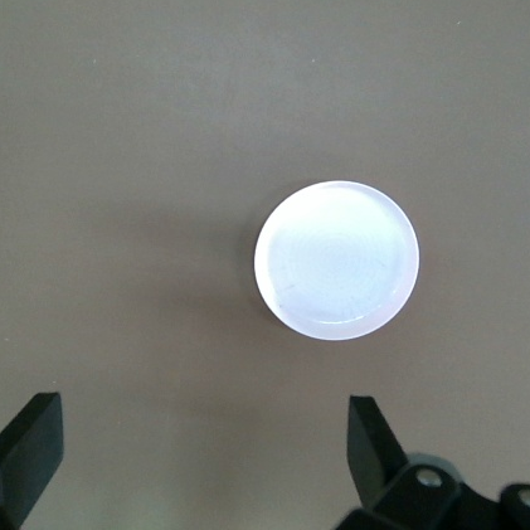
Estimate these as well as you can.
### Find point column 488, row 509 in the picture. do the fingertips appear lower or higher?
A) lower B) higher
B)

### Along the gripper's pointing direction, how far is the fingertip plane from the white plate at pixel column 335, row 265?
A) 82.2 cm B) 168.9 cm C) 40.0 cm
C)

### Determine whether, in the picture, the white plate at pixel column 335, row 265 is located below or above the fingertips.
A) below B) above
B)

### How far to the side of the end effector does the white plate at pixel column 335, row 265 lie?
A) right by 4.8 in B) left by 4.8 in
A)

